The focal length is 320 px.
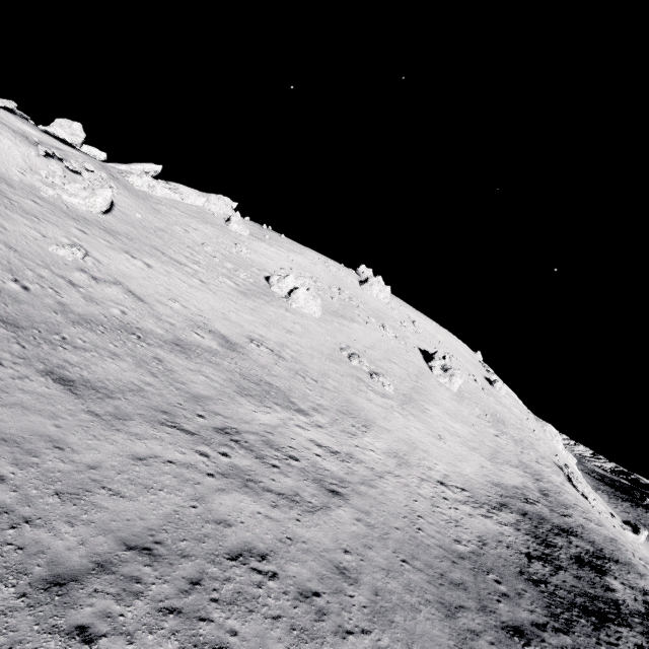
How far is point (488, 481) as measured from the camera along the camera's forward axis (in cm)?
2705

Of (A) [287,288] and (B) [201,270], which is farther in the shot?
(A) [287,288]

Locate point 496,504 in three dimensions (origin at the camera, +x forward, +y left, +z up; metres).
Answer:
(23.45, -12.42, -13.01)

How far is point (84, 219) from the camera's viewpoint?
24922 mm

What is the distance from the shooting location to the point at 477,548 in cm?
1666

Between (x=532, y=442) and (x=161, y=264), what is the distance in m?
54.6

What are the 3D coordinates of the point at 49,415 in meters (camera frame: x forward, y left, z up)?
(9.56, 8.11, -2.67)

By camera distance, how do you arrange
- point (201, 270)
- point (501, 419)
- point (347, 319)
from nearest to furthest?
1. point (201, 270)
2. point (347, 319)
3. point (501, 419)

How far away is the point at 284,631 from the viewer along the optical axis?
758cm

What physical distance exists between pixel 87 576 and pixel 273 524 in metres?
5.36

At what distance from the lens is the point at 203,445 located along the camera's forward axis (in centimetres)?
1232

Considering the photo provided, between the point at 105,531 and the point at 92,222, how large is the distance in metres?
25.6

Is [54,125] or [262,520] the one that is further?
[54,125]

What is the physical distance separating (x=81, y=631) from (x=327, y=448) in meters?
12.7

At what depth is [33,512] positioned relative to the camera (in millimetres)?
6988

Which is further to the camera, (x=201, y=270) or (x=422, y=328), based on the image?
(x=422, y=328)

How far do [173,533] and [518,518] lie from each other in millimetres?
24295

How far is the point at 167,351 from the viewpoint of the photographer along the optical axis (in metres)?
16.9

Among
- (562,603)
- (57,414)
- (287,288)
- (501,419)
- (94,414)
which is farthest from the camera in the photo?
(501,419)

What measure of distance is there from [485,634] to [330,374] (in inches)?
708

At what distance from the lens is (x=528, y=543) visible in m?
20.1

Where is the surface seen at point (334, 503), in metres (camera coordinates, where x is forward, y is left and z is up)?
(13.54, -0.40, -7.47)

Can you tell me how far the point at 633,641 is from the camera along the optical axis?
1480 centimetres
